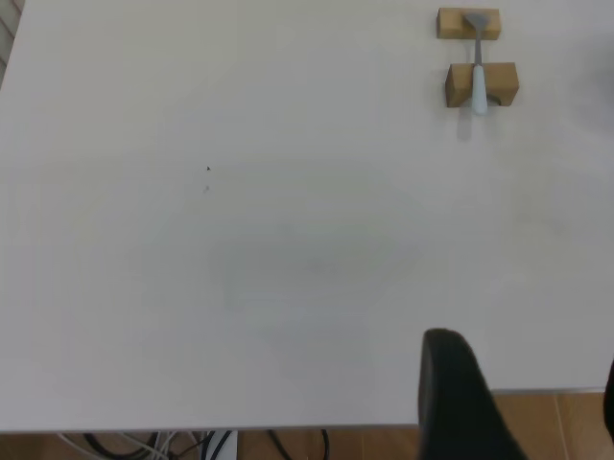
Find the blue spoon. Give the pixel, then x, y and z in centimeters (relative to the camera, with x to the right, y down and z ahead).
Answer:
(477, 85), at (15.3, -14.2, 55.3)

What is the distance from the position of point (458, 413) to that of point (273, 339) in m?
0.399

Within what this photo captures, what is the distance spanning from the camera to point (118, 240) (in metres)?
0.529

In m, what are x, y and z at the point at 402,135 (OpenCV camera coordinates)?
(0.086, -0.098, 0.568)

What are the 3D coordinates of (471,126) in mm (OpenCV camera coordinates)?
(153, -107, 570)

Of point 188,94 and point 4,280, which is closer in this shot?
point 4,280

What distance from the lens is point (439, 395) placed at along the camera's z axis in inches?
3.88

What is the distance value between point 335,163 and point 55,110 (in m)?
0.285

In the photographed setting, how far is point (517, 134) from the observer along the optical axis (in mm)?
565

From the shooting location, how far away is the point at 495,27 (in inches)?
23.79

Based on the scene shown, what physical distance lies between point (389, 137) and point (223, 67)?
188 mm

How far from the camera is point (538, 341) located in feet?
1.576

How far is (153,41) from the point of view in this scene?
2.051ft

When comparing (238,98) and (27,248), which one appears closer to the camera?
(27,248)

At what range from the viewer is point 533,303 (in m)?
0.494

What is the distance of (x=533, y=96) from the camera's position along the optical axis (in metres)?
0.583

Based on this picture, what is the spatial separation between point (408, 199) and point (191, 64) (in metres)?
0.267
